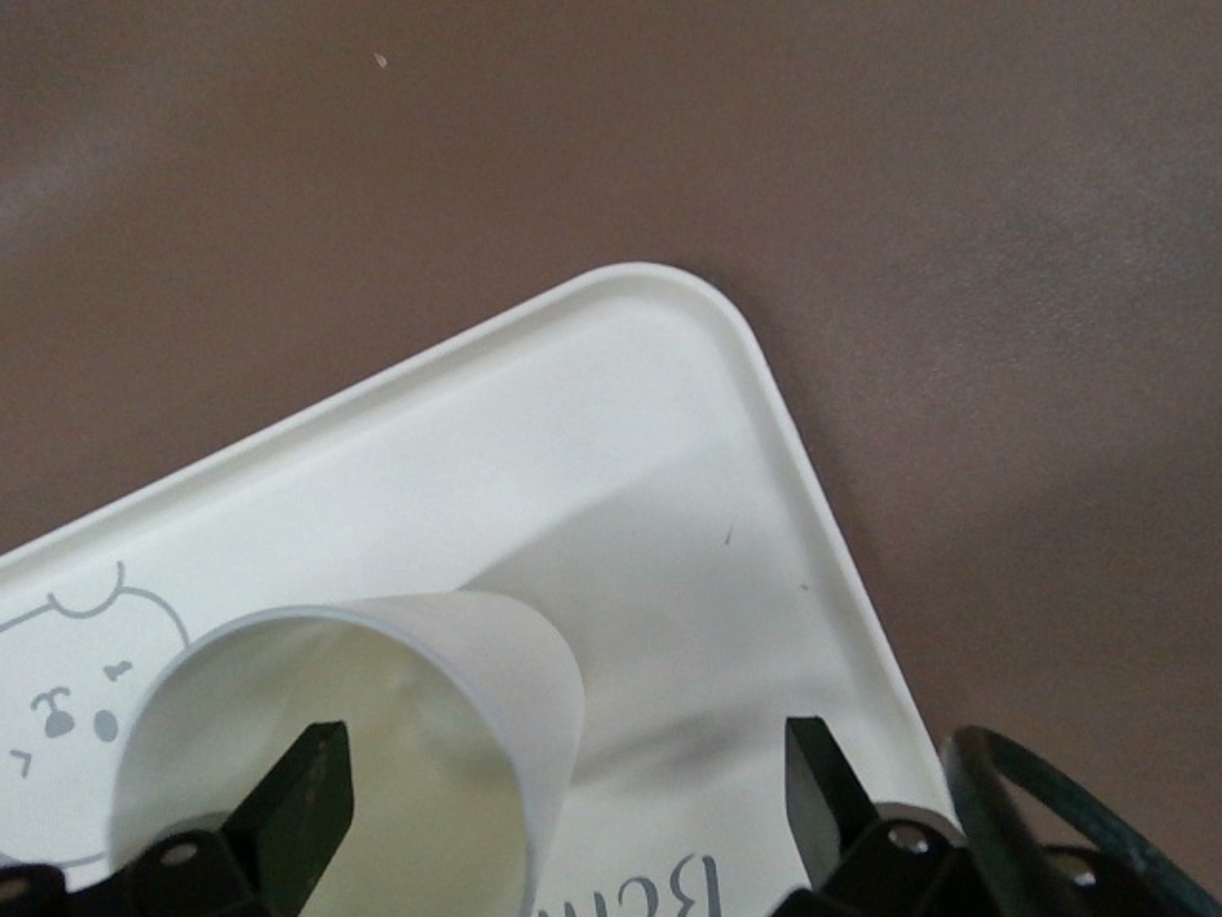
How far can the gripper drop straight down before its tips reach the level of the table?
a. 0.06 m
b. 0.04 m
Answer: b. 0.04 m
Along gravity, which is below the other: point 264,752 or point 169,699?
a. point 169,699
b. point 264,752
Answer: b. point 264,752
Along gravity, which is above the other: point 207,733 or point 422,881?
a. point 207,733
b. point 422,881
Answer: a. point 207,733
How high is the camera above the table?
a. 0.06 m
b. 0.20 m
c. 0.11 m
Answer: b. 0.20 m
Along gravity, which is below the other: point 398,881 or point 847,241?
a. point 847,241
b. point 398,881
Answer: a. point 847,241
